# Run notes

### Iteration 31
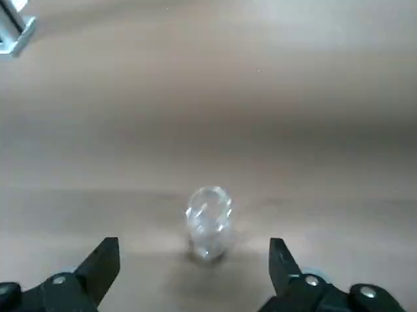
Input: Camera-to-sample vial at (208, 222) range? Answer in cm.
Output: 20.3 centimetres
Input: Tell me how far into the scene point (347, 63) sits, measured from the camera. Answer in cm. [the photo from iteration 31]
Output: 30.7 centimetres
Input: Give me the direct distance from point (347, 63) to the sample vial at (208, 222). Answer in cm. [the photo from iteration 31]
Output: 25.7 centimetres

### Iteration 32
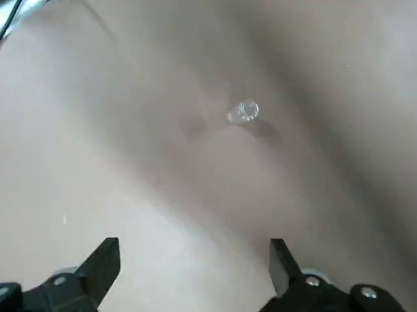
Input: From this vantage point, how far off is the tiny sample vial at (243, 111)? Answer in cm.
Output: 40.3 centimetres
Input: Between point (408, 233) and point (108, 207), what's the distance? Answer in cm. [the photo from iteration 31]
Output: 24.0 centimetres
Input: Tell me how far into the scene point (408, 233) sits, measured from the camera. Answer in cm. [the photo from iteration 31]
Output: 19.5 centimetres
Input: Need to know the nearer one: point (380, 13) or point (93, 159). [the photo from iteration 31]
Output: Point (93, 159)
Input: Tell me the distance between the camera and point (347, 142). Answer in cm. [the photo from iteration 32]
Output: 43.1 centimetres
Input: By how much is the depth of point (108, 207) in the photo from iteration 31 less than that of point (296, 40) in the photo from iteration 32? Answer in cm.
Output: 19.7 centimetres
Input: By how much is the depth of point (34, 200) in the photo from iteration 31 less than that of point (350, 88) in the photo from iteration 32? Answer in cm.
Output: 21.0 centimetres
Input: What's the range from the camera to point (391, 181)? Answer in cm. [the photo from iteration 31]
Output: 22.0 centimetres
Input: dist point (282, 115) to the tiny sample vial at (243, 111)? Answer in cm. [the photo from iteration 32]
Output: 6.6 centimetres
